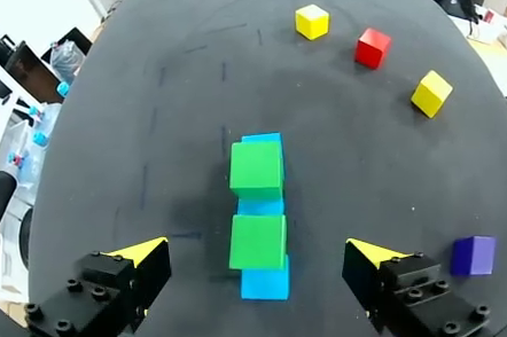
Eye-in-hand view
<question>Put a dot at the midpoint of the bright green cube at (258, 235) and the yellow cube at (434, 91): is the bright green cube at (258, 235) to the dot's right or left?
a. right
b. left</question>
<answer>b. left</answer>
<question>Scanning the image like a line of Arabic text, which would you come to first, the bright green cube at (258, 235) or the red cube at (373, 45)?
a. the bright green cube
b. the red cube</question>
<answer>b. the red cube</answer>
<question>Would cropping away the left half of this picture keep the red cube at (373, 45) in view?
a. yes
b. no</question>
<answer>a. yes</answer>
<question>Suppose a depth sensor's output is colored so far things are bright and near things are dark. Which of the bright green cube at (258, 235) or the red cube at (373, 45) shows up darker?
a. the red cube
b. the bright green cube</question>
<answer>b. the bright green cube</answer>
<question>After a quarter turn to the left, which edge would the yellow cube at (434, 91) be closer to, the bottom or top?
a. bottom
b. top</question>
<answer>b. top</answer>
